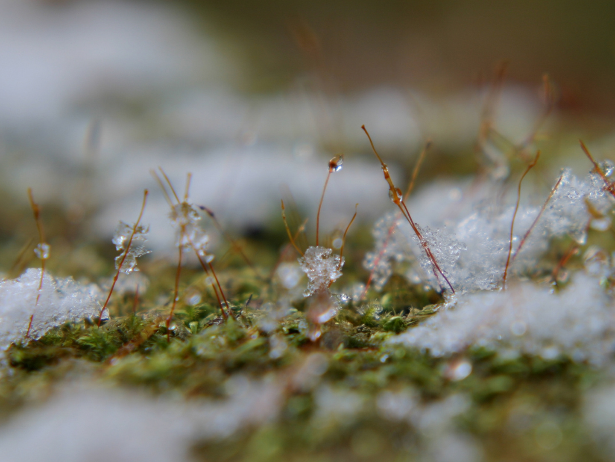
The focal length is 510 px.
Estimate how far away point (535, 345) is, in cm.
3.5
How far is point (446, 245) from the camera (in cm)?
4.5
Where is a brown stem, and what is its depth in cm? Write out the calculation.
Pixel: (124, 258)
Edges: (97, 325), (146, 189)
Size in the image = sqrt((146 - 97)**2 + (325 - 189)**2) = 145 px
True size ~ 1.3 cm
Depth = focal length * true size / size in the image = 510 * 1.3 / 145 = 4.6 cm
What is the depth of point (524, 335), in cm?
3.5
